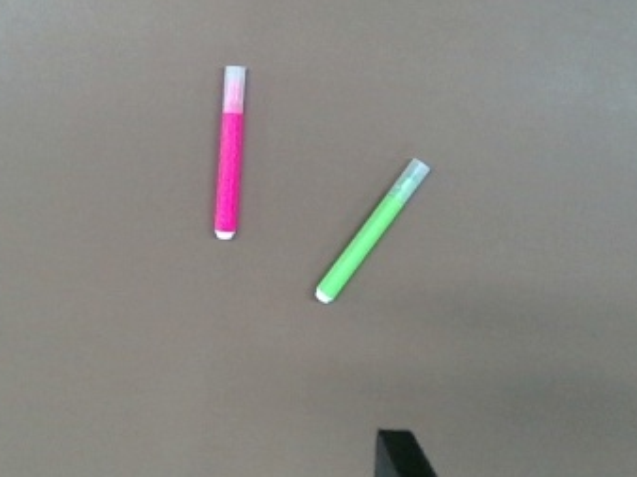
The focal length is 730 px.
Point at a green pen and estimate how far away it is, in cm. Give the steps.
Position in the image: (411, 178)
Edges: (319, 300), (423, 162)
Apparent size = √((423 − 319)² + (300 − 162)²) = 173 px
Physical size ≈ 13.5 cm
Distance = focal length × physical size ÷ apparent size = 730 × 13.5 ÷ 173 = 57.0 cm
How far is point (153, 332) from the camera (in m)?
0.587
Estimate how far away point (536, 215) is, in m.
0.571
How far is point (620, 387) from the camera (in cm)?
58.6
